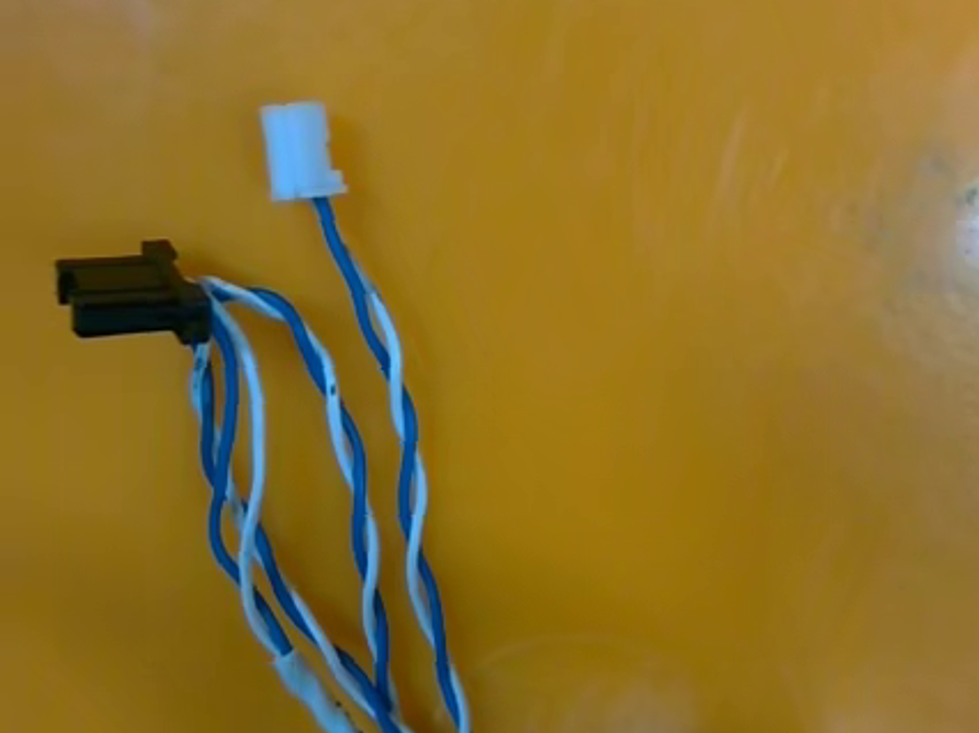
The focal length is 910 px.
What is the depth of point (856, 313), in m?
0.089
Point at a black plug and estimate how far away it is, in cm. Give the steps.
Position in the image: (125, 290)
Endpoints: (58, 292), (203, 292)
Apparent size = 203 - 58 = 145 px
Actual size ≈ 1.2 cm
Depth = focal length · actual size / apparent size = 910 · 1.2 / 145 = 7.5 cm
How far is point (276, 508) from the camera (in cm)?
9.4
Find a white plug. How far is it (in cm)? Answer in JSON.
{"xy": [297, 150], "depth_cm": 8.0}
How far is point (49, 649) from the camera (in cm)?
9.8
